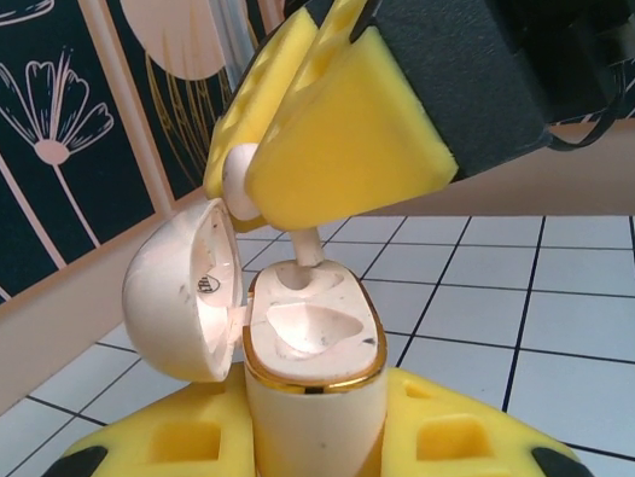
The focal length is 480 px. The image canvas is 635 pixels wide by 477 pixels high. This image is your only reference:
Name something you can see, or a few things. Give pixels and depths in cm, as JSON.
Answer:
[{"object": "charging case", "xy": [312, 394], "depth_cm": 6.4}, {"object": "lid", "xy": [174, 294], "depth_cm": 6.3}]

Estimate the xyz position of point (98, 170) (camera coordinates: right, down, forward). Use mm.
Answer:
(-292, -90, 622)

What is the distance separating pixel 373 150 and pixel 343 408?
48mm

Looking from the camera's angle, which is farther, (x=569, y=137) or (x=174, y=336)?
(x=569, y=137)

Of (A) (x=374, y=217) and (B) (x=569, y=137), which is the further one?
(A) (x=374, y=217)

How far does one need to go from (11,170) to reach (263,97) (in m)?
0.527

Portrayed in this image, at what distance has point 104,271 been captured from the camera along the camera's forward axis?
2.076 ft

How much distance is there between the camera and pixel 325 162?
92 millimetres

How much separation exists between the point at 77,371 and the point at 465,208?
610 mm

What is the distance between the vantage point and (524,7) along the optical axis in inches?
4.56

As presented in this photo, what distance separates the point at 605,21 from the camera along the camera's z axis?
0.117 m

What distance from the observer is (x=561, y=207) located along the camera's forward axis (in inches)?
28.19

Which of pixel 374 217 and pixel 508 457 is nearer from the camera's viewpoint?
pixel 508 457

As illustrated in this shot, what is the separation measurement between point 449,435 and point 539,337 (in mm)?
433

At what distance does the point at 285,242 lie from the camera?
0.789 metres

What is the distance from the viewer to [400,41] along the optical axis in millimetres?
86

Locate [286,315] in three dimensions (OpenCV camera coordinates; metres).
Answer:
(-0.005, 0.013, 0.082)

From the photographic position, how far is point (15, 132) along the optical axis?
0.528m
